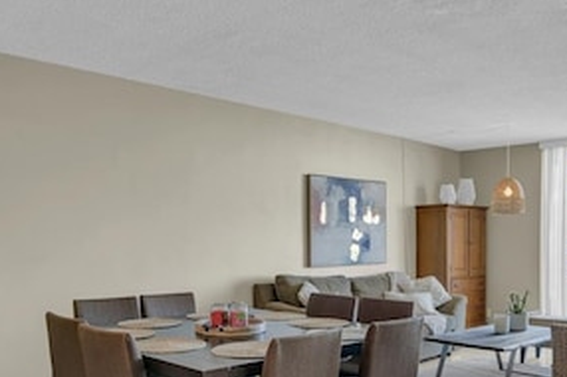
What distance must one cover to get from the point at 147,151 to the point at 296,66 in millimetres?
1437

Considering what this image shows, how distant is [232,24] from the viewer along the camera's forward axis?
3.67m

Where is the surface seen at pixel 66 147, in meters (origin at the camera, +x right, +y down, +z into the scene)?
(-1.58, -0.28, 4.58)

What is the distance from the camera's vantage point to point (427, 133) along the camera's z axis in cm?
711

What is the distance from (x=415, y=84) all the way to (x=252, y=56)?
141 centimetres

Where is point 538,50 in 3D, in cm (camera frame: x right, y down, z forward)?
(167, -89, 400)

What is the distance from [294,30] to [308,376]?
2122 mm

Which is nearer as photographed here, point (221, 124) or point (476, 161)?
point (221, 124)

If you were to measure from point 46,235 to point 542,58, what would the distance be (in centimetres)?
367

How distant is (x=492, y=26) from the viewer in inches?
141

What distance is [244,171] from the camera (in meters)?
5.77

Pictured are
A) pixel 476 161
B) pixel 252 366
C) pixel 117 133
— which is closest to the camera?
pixel 252 366

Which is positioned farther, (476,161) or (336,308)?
(476,161)

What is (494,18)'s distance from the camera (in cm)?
346

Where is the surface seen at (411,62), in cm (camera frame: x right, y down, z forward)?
(91, -87, 433)

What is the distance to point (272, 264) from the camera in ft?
19.5

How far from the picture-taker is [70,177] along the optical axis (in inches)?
180

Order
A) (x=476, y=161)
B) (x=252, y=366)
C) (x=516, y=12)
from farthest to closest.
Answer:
(x=476, y=161) > (x=516, y=12) > (x=252, y=366)

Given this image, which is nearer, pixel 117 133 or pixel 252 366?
pixel 252 366

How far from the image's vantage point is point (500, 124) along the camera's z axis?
643 centimetres

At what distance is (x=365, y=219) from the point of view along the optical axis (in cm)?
697

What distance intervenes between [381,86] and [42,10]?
2.60 meters

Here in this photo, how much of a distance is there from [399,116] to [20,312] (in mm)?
3876
